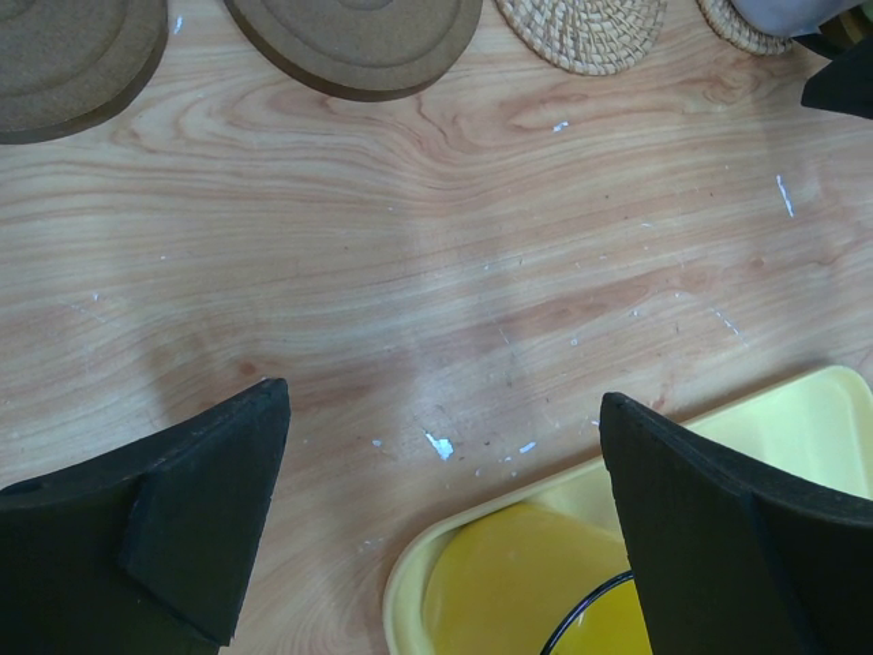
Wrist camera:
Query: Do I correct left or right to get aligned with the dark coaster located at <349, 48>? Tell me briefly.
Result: Left, no doubt.
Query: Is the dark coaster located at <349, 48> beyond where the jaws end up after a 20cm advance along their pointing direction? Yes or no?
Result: no
